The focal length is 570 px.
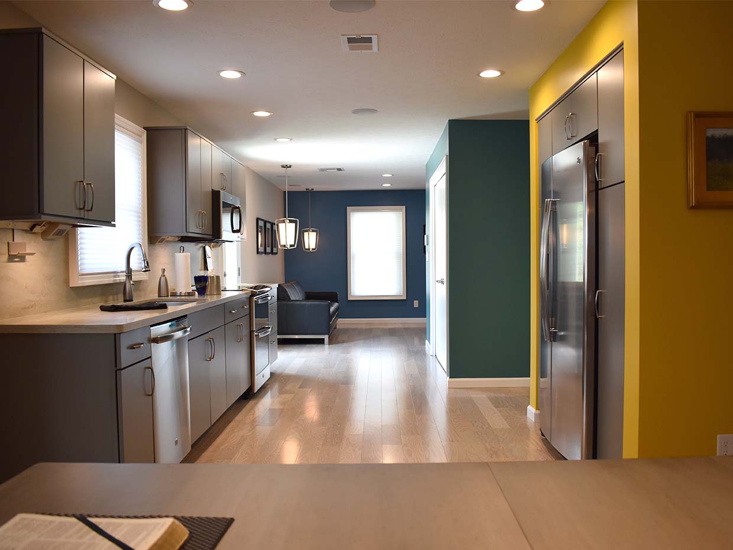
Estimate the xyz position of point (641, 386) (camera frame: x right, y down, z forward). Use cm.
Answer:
(117, 48, 246)

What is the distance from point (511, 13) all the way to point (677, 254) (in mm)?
1480

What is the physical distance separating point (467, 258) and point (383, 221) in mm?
5314

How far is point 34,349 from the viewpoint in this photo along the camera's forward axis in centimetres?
253

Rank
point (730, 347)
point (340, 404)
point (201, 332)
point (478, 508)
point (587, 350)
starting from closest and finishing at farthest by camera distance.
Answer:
point (478, 508)
point (730, 347)
point (587, 350)
point (201, 332)
point (340, 404)

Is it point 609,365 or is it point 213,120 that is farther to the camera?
point 213,120

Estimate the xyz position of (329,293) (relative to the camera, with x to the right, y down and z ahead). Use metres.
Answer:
(-0.65, 0.33, 10.03)

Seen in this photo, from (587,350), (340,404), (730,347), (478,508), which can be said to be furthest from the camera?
(340,404)

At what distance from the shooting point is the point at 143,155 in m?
4.21

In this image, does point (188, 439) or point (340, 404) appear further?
point (340, 404)

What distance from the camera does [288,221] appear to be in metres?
7.43

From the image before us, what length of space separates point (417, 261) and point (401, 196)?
1.24 meters

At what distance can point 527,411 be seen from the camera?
14.6 ft

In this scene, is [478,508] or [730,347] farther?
[730,347]

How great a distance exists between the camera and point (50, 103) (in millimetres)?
2561

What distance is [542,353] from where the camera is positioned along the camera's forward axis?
12.1ft

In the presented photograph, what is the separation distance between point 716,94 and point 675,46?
0.89ft

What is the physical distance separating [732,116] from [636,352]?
1.06m

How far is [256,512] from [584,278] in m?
2.44

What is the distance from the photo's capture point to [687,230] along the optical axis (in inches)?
96.0

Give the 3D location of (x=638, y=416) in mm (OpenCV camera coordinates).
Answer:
(1165, 606, 2455)

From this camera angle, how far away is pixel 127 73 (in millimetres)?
3783

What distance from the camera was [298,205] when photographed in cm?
1066
